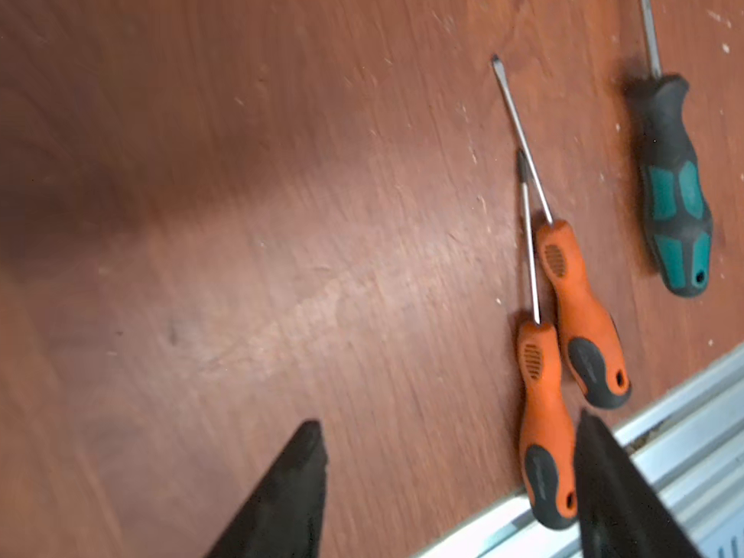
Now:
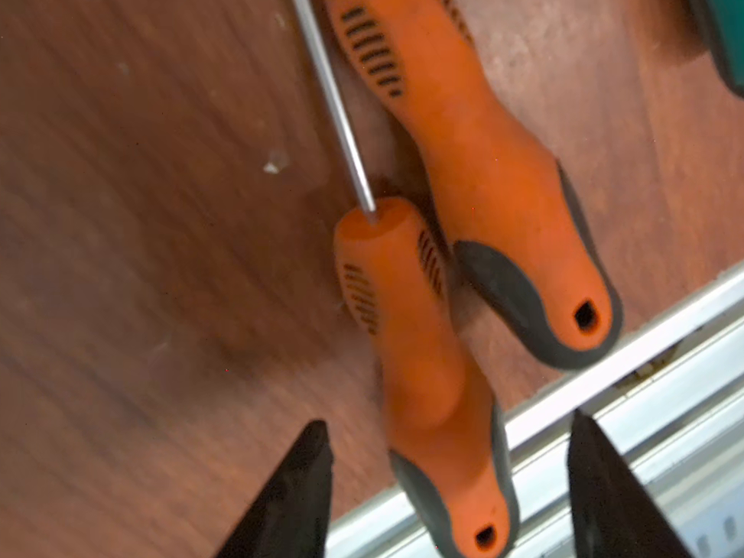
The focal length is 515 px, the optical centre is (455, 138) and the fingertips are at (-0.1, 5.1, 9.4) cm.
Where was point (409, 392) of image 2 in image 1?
[546, 410]
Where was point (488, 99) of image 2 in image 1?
[588, 282]
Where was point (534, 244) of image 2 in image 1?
[603, 340]
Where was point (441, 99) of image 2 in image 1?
[575, 280]
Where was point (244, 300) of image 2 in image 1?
[475, 361]
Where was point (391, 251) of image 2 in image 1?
[549, 338]
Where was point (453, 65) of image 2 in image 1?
[580, 268]
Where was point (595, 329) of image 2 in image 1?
[622, 385]
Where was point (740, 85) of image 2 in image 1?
[672, 288]
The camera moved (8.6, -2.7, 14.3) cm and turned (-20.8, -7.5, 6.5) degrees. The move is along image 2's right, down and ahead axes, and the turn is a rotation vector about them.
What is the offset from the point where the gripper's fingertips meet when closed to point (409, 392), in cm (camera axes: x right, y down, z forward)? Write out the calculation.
Same point in image 1: (546, 410)
Lens distortion: small
Without the rotation = (546, 410) rotated by (20.8, 7.5, -6.5) degrees = (622, 192)
Parallax in x = 622 - 409 = 213 px
Pixels from centre = 622 - 455 = 167 px
Depth = (focal length * move right - pixels from centre * move ahead) / parallax = (515 * 8.6 - 167 * 14.3) / 213 = (4429 - 2388.1) / 213 = 2040.9 / 213 = 9.6 cm
Right of the camera: about -0.9 cm
Down from the camera: about 4.4 cm
From the fingertips = (right, down, depth) - fingertips = (-0.9, 4.4, 9.6) - (-0.1, 5.1, 9.4) = (-0.8, -0.7, 0.2) cm
Is that point where the fingertips would close? yes
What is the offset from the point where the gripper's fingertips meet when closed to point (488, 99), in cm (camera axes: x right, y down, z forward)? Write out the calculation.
Same point in image 1: (588, 282)
Lens distortion: small
Without the rotation = (588, 282) rotated by (20.8, 7.5, -6.5) degrees = (664, 73)
Parallax in x = 664 - 488 = 176 px
Pixels from centre = 664 - 455 = 209 px
Depth = (focal length * move right - pixels from centre * move ahead) / parallax = (515 * 8.6 - 209 * 14.3) / 176 = (4429 - 2988.7) / 176 = 1440.3 / 176 = 8.2 cm
Right of the camera = (x - centre x) * depth / focal length = (488 - 455) * 8.2 / 515 = 0.5 cm
Down from the camera = (y - centre y) * depth / focal length = (99 - 138) * 8.2 / 515 = -0.6 cm
From the fingertips = (right, down, depth) - fingertips = (0.5, -0.6, 8.2) - (-0.1, 5.1, 9.4) = (0.6, -5.7, -1.2) cm
Is that point where the fingertips would close? no
